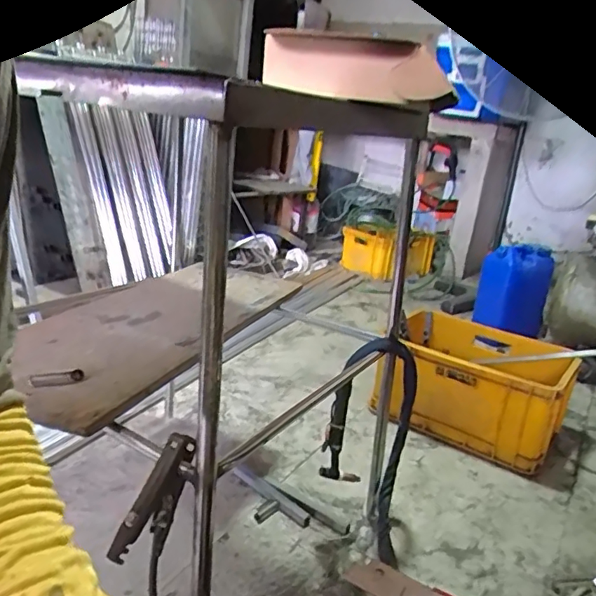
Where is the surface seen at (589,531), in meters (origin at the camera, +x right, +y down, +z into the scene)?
(0.683, 0.546, 1.271)

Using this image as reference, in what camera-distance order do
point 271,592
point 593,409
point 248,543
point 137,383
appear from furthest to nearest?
1. point 593,409
2. point 248,543
3. point 271,592
4. point 137,383

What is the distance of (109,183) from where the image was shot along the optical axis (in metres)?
2.570

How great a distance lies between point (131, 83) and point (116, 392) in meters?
0.410

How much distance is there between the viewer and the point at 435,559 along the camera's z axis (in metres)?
1.143

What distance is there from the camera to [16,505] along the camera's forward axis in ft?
0.955

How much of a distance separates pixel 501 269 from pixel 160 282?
1.849 meters

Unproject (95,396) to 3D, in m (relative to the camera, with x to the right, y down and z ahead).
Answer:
(-0.277, 0.135, 0.742)

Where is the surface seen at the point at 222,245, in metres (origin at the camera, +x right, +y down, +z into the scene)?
(-0.079, -0.055, 0.570)

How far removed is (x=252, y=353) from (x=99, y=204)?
1168 mm

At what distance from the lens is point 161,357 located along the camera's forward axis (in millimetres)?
873

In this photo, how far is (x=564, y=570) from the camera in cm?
115.8

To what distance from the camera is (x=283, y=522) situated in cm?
121.3

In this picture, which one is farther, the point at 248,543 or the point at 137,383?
the point at 248,543

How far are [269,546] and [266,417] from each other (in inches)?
20.08

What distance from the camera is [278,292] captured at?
4.357 feet

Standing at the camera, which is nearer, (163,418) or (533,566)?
(533,566)

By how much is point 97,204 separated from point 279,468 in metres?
1.695

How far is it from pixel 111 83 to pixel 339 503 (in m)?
1.055

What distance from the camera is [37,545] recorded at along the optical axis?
0.907ft

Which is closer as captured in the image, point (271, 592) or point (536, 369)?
point (271, 592)

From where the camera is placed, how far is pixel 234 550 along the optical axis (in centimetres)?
112.2

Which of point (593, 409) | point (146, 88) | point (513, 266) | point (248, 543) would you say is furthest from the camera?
point (513, 266)
